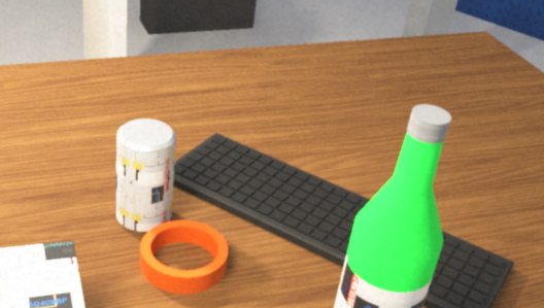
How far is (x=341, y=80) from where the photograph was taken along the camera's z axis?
128.2cm

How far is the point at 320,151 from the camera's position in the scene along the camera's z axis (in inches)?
42.75

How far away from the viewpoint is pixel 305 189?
38.36 inches

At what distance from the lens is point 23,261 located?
689 mm

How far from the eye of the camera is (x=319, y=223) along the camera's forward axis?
922 millimetres

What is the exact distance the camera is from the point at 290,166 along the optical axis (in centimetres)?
101.4

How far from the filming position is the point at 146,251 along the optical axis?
2.704ft

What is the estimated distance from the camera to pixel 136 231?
882 mm

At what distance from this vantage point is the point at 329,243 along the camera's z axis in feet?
2.911
